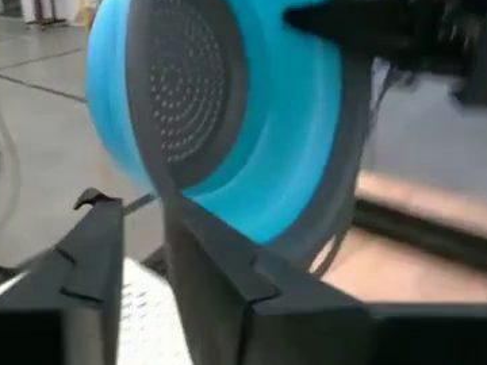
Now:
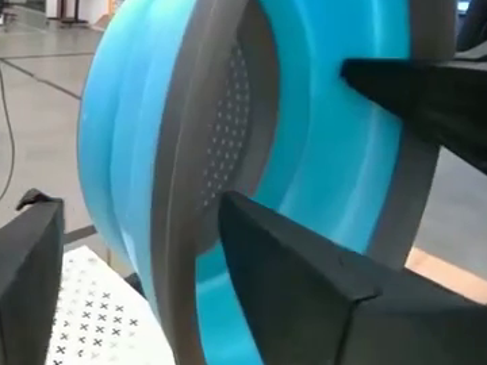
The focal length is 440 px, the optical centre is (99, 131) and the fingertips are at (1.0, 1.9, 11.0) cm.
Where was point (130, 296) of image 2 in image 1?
[149, 281]
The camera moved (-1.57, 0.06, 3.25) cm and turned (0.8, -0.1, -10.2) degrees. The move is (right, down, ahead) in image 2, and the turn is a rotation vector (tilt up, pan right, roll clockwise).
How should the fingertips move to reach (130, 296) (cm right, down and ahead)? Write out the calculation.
Same point in image 1: (149, 281)
Lens distortion: small
With the camera's turn undone = (149, 281) rotated by (-0.8, 0.1, 10.2) degrees = (122, 294)
Parallax in x = 122 - 130 = -8 px, too small to triangulate
Depth by eye ≈ 33.7 cm
Right of the camera = (x - centre x) × depth / focal length = (130 - 99) × 33.7 / 440 = 2.4 cm
Down from the camera = (y - centre y) × depth / focal length = (296 - 131) × 33.7 / 440 = 12.6 cm
Offset = (right, down, depth) - fingertips = (2.4, 12.6, 33.7) - (1.0, 1.9, 11.0) = (1.4, 10.7, 22.7) cm
Would the fingertips close on that exact spot? no
